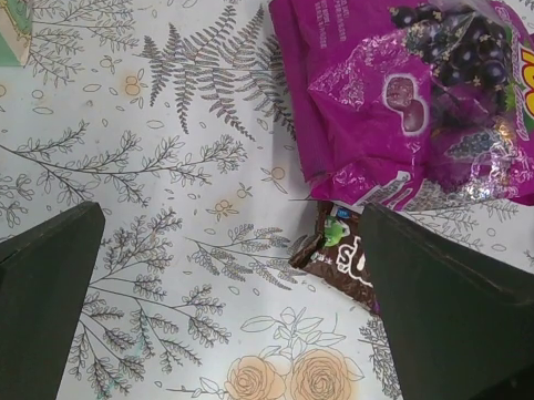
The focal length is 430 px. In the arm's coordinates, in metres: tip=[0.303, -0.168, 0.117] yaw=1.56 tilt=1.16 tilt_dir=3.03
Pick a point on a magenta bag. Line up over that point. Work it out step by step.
Magenta bag: pixel (429, 101)
Where the gripper would land: (192, 241)
Offset right in the picture: about 0.132 m
Offset up in the picture: about 0.079 m
Picture right, in the arm's axes = (cos(yaw), sin(yaw)) = (cos(1.56), sin(1.56)) = (0.011, 1.000)
Picture up, in the arm's axes = (-sin(yaw), cos(yaw)) = (-1.000, 0.011)
Move = offset right * picture right + offset up * picture up = 0.132 * (0.011, 1.000) + 0.079 * (-1.000, 0.011) = (-0.078, 0.133) m
Goal = tip + move = (0.303, -0.168) + (-0.078, 0.133) = (0.225, -0.035) m
Length of the move = sqrt((-0.078)^2 + 0.133^2) = 0.154 m
Lined up before moving (within 0.02 m)? 0.154 >= 0.02, so no
